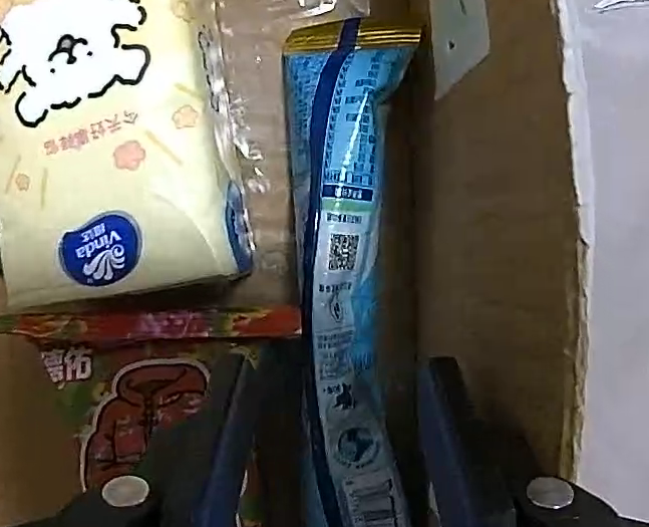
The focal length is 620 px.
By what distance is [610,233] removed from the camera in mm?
192

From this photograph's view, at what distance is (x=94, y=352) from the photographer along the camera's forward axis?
0.151 meters

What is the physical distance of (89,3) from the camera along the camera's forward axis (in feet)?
0.422

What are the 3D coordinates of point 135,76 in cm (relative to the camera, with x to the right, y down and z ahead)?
(-4.3, -4.1, 13.1)

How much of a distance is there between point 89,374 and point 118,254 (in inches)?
1.45

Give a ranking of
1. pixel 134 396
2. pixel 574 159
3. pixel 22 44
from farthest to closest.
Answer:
pixel 134 396
pixel 22 44
pixel 574 159

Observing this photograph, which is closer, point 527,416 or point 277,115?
point 527,416

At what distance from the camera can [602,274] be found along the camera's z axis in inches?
7.59

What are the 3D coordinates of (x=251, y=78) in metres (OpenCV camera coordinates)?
(-0.021, -0.053, 0.174)

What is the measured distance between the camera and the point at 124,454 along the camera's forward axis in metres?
0.153

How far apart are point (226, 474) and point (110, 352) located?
7.4cm

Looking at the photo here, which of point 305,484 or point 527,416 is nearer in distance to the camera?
point 527,416

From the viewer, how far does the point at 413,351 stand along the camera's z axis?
0.173 meters

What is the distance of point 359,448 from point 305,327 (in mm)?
35

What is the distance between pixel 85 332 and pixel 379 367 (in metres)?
0.076

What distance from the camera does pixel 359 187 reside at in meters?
0.154

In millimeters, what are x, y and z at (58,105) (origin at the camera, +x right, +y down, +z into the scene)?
(-62, -35, 131)

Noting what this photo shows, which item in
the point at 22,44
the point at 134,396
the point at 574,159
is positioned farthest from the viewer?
the point at 134,396

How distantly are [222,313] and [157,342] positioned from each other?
0.059 feet

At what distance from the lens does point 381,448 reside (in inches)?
6.29

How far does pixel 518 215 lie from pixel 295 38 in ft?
0.331

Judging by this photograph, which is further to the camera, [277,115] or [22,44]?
[277,115]

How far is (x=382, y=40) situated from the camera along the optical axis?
0.513 ft
